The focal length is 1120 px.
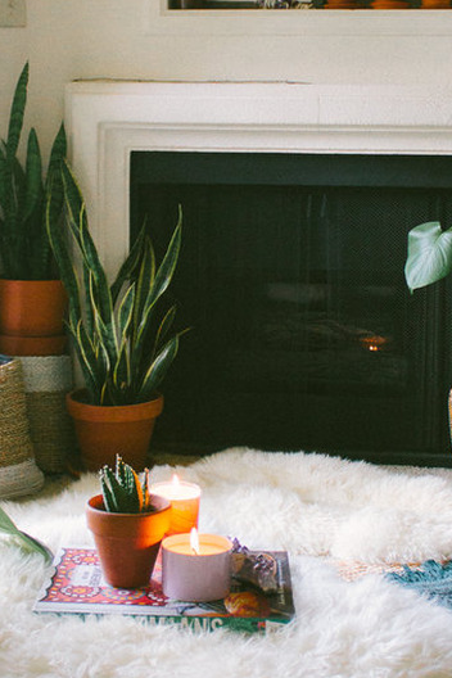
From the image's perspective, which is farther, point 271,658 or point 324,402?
point 324,402

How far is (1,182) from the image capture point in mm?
3139

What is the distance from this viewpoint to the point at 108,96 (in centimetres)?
314

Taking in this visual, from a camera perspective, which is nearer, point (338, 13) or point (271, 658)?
point (271, 658)

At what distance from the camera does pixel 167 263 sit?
3085mm

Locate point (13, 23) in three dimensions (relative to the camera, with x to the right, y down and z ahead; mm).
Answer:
(-612, -910, 3229)

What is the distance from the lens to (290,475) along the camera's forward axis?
2954 millimetres

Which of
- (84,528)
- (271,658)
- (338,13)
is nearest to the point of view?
(271,658)

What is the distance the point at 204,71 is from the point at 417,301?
89 cm

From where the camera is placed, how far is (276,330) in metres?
3.29

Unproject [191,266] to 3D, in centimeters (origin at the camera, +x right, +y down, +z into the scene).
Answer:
(-10, -22, 330)

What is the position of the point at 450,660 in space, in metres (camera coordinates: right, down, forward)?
(0.25, 0.35, 1.24)

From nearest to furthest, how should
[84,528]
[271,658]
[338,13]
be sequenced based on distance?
[271,658]
[84,528]
[338,13]

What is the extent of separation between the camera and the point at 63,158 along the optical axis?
3160 millimetres

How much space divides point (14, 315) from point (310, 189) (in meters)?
0.90

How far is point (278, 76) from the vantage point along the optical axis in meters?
3.10

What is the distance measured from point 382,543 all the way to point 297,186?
1.14m

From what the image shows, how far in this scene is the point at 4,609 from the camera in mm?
1346

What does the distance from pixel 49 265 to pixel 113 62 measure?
610 mm

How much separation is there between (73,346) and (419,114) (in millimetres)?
1176

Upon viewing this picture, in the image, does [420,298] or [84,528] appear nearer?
[84,528]

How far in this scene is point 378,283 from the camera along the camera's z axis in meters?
3.21

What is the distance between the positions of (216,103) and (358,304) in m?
0.71
